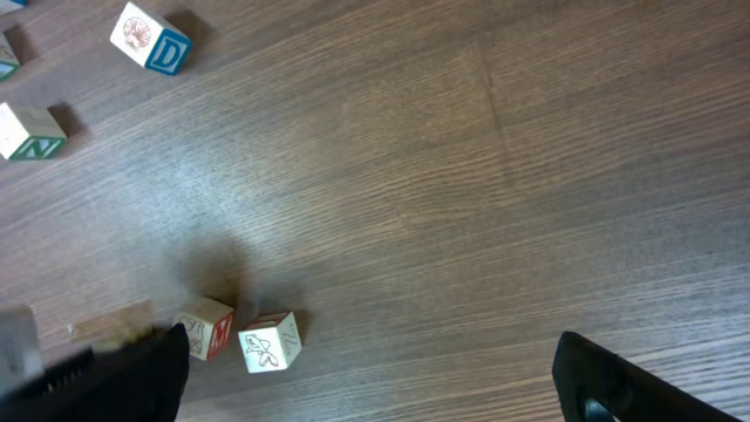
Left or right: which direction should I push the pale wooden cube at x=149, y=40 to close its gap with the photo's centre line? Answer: right
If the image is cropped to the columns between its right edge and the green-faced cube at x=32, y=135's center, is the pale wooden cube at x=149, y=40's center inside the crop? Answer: yes
